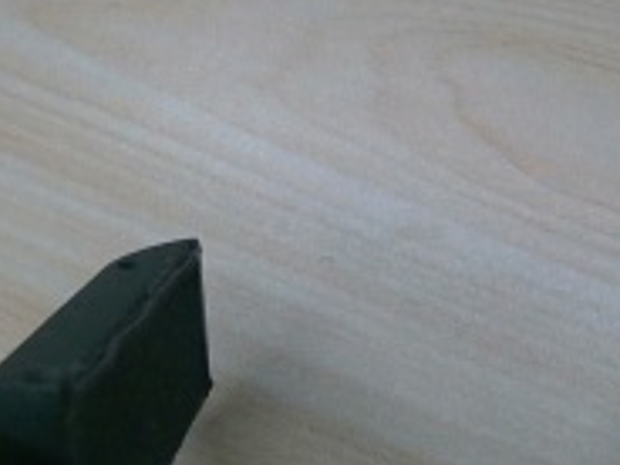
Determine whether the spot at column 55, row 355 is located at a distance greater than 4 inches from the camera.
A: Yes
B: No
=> B
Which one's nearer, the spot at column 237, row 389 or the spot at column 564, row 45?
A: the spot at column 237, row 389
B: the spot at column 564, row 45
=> A
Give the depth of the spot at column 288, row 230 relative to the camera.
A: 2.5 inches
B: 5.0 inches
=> B
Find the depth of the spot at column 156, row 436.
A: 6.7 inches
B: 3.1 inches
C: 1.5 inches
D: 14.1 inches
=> B
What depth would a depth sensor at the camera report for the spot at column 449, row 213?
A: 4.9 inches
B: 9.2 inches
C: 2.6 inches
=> A
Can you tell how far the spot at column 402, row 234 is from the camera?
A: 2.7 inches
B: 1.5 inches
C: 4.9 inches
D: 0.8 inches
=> C
